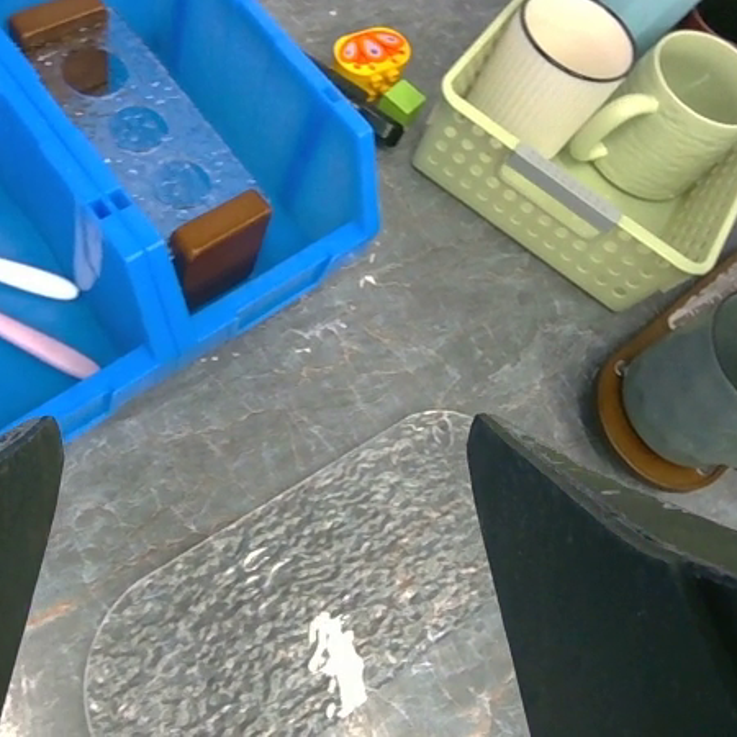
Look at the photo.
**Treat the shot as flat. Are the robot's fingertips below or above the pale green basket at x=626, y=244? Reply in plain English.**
The robot's fingertips appear below the pale green basket at x=626, y=244 in the shot.

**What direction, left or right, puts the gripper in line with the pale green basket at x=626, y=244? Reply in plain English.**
Measured against the claw, the pale green basket at x=626, y=244 lies right.

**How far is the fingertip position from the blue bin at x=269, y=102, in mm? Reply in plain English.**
From the fingertips, the distance to the blue bin at x=269, y=102 comes to 333 mm.

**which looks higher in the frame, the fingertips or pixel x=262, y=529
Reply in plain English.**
The fingertips are higher in the frame.

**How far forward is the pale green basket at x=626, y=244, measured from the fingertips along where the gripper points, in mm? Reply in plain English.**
To be level with the pale green basket at x=626, y=244, the gripper must still advance 259 mm.

